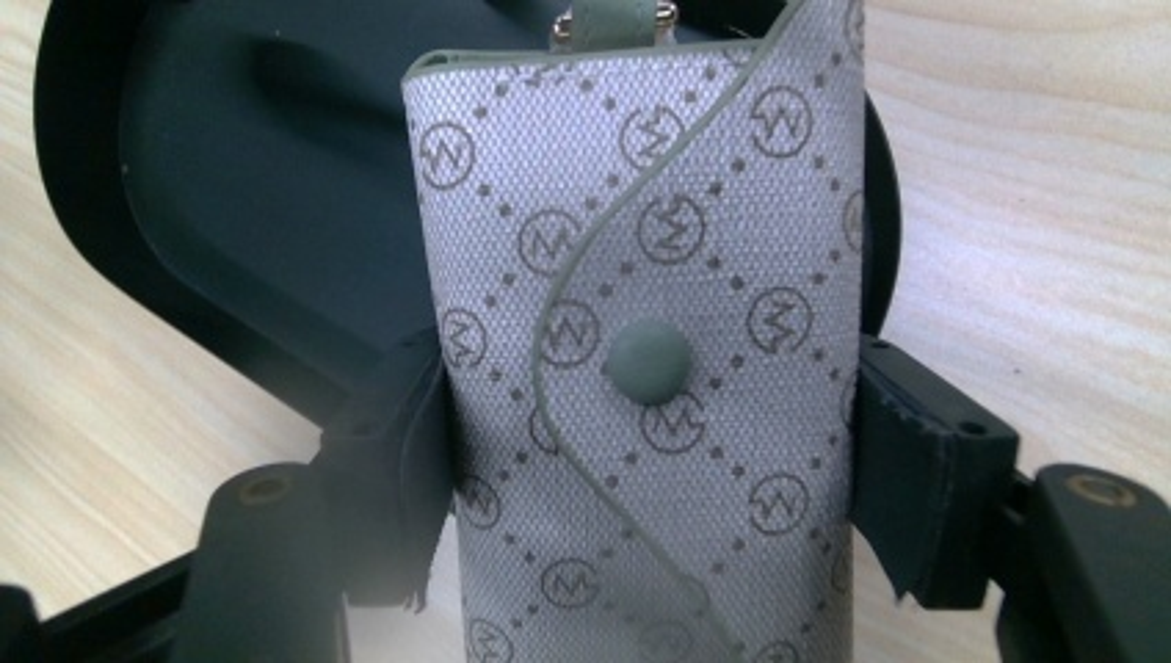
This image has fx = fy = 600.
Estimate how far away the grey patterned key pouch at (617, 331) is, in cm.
7.8
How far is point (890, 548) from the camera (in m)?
0.077
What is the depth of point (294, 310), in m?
0.211
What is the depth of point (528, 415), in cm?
7.9
